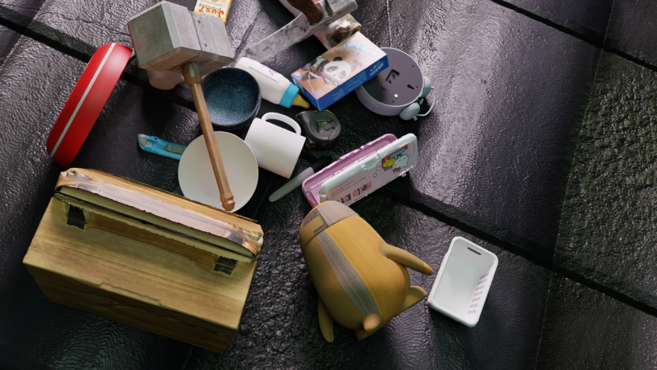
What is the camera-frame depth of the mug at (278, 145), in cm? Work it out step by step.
Edges: (285, 115), (263, 169)
Actual size across the view ~ 9.8 cm
Size in the image = sqrt((285 - 263)**2 + (169 - 115)**2) = 58 px
Focal length ~ 680 px
Distance from the camera = focal length * actual size / size in the image = 680 * 9.8 / 58 = 114.9 cm
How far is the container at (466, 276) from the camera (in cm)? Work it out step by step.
Edges: (478, 245), (449, 317)
Actual size across the view ~ 12.5 cm
Size in the image = sqrt((478 - 449)**2 + (317 - 245)**2) = 78 px
Distance from the camera = focal length * actual size / size in the image = 680 * 12.5 / 78 = 109.0 cm
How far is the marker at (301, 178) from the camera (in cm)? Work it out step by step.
Edges: (269, 201), (331, 157)
Actual size across the view ~ 12.9 cm
Size in the image = sqrt((331 - 269)**2 + (201 - 157)**2) = 76 px
Distance from the camera = focal length * actual size / size in the image = 680 * 12.9 / 76 = 115.4 cm
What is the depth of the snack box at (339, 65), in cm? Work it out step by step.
Edges: (305, 96), (380, 48)
Actual size across the view ~ 15.8 cm
Size in the image = sqrt((380 - 305)**2 + (96 - 48)**2) = 89 px
Distance from the camera = focal length * actual size / size in the image = 680 * 15.8 / 89 = 120.7 cm
